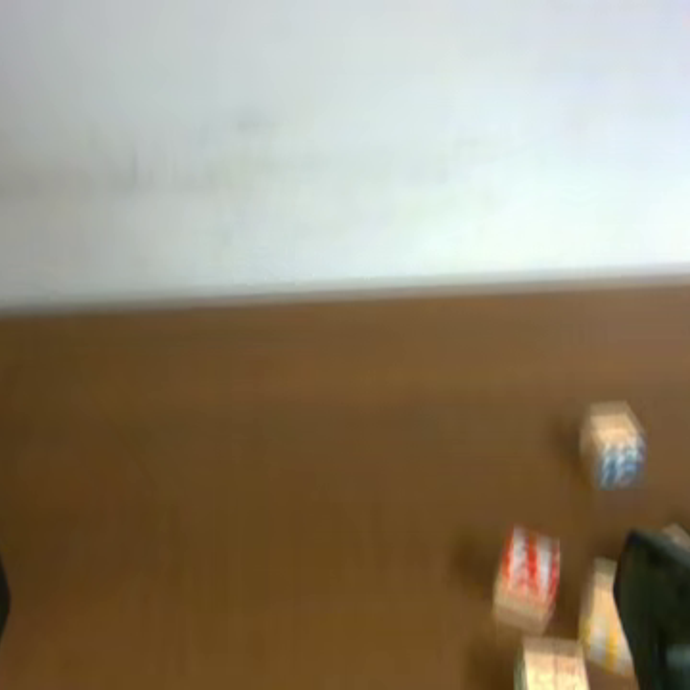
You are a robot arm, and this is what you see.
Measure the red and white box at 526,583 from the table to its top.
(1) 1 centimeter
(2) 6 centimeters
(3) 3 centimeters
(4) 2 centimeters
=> 3
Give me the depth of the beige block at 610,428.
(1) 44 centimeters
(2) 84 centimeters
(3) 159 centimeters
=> 1
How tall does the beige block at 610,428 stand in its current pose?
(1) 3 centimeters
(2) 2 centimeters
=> 1
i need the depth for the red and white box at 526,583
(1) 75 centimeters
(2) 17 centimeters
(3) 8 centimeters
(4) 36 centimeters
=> 4
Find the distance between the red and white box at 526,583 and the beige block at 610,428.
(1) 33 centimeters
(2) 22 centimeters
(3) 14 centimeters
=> 3
